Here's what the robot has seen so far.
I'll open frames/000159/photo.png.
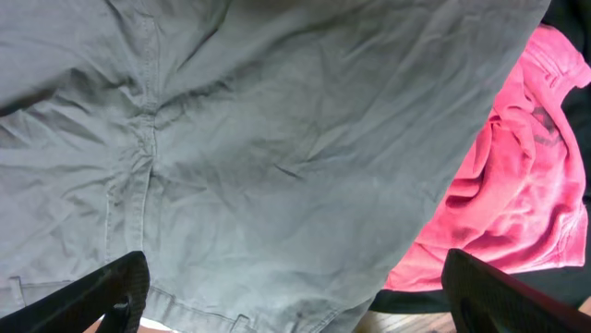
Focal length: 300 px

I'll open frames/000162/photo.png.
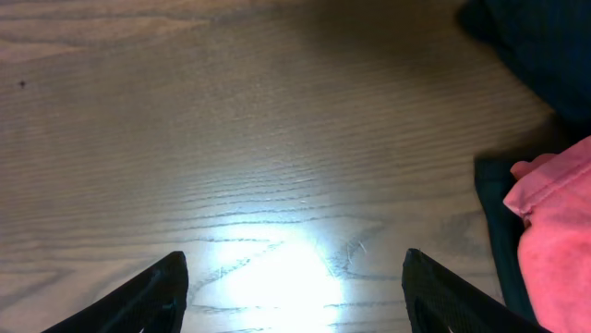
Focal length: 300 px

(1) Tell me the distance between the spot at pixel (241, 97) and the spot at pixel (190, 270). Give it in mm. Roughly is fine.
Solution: 153 mm
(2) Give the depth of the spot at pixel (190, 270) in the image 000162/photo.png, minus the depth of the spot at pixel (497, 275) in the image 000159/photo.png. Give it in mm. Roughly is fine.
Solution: 185 mm
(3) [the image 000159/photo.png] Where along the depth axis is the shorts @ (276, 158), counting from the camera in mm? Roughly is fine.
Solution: 275 mm
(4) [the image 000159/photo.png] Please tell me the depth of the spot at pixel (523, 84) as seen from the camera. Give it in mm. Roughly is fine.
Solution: 251 mm
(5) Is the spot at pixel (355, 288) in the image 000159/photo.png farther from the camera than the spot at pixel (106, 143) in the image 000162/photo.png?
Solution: Yes
